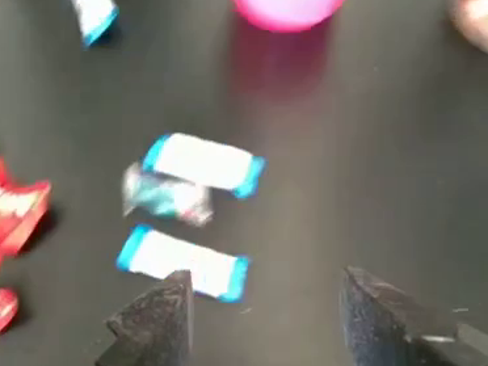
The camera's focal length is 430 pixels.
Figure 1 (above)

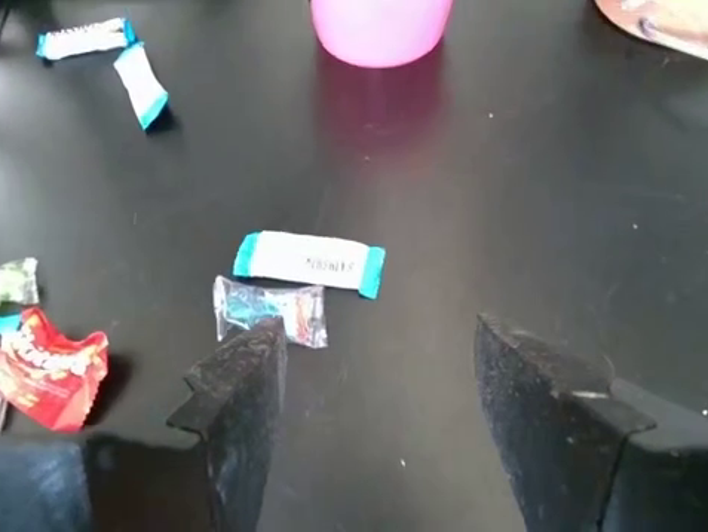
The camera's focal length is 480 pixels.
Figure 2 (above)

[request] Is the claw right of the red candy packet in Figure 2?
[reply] yes
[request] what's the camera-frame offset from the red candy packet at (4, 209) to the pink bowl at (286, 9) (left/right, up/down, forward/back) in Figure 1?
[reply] right: 230 mm, up: 203 mm, forward: 101 mm
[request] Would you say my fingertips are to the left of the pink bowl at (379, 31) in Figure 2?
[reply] yes
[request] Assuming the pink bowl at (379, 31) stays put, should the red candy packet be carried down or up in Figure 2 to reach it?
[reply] up
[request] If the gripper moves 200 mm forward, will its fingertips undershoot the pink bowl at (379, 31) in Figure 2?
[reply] yes
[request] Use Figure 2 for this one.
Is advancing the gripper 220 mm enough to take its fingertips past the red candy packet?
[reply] yes
